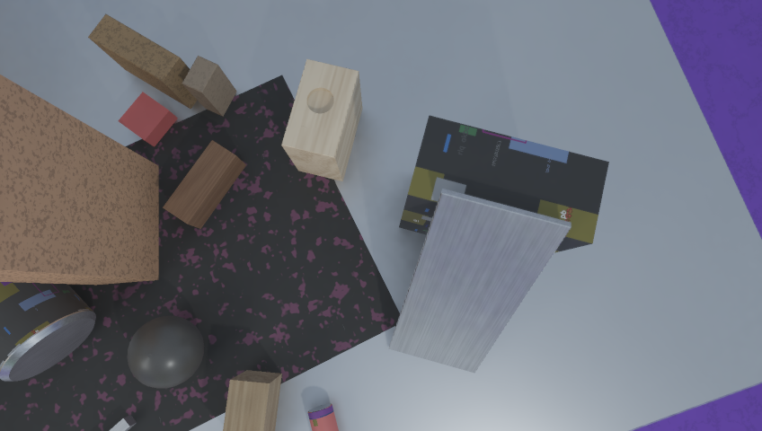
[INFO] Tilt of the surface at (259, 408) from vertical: 90°
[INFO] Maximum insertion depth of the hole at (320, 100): 0.2 inches
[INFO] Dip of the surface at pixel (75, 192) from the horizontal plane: 90°
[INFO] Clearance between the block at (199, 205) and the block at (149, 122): 2.2 inches
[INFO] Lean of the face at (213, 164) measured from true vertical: 90°
